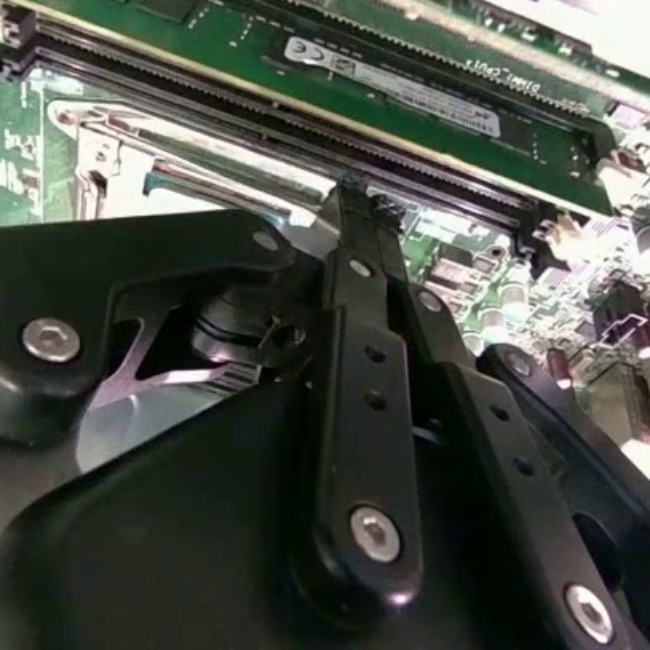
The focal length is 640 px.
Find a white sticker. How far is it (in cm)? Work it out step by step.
Pixel: (457, 110)
Edges: (287, 46), (499, 127)
Size in the image = √((499 − 287)² + (127 − 46)²) = 227 px
Actual size ≈ 4.7 cm
Depth = focal length × actual size ÷ size in the image = 640 × 4.7 ÷ 227 = 13.3 cm
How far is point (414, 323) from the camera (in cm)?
11.5
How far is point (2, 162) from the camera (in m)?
0.189
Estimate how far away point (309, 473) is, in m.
0.069
